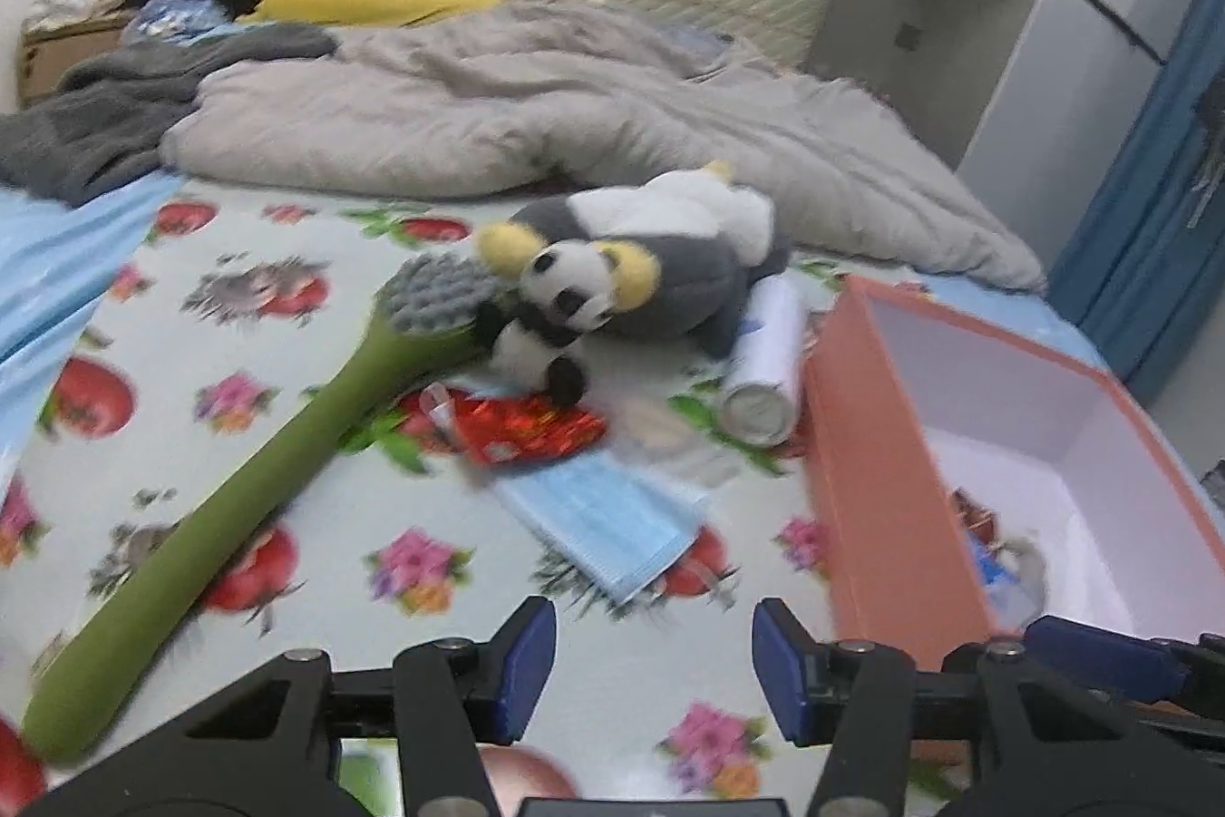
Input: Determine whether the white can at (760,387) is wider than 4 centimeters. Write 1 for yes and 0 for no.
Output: 1
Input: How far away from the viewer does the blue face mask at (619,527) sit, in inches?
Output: 15.7 inches
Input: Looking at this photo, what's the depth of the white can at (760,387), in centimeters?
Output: 47.4 centimeters
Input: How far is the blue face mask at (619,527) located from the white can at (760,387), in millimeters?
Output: 151 millimeters
